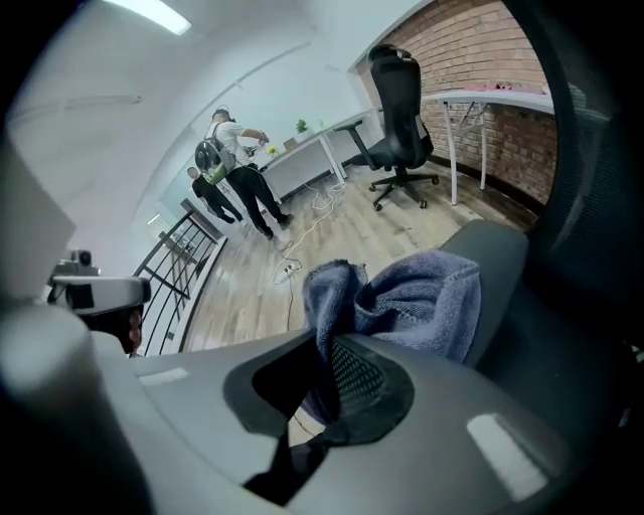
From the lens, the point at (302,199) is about 226 cm away.
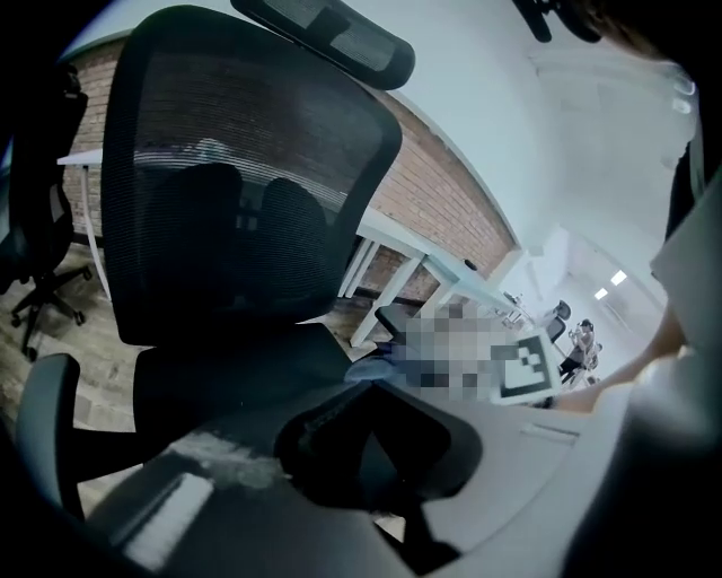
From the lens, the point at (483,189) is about 109 cm away.
